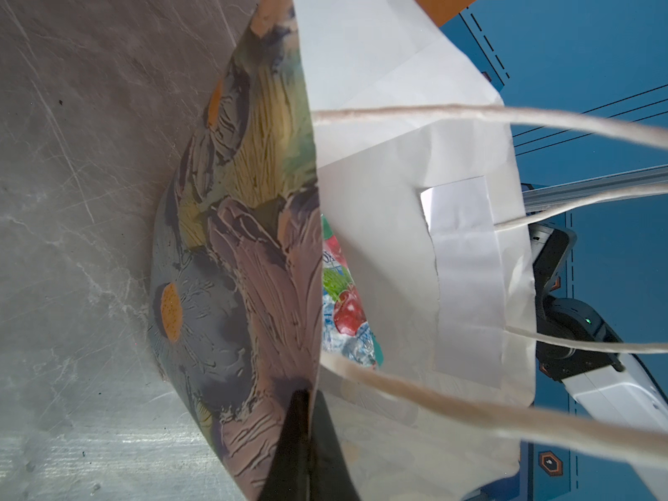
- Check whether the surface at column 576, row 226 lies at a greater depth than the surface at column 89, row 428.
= yes
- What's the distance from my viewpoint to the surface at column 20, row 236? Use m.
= 0.203
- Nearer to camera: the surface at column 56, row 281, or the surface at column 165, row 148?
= surface at column 56, row 281
